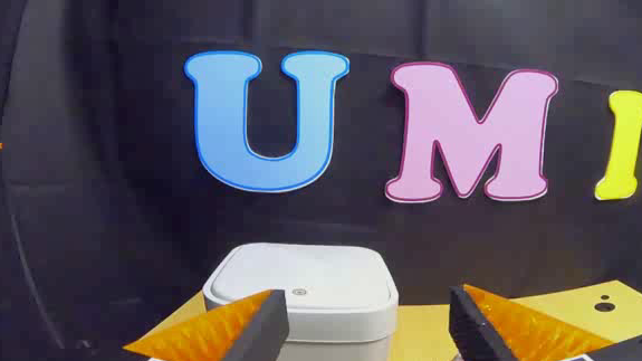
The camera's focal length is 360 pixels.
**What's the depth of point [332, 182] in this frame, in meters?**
0.722 meters

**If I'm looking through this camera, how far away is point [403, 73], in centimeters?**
64.5 centimeters

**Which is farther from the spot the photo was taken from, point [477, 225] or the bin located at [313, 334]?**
Point [477, 225]

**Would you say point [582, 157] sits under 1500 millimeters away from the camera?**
Yep

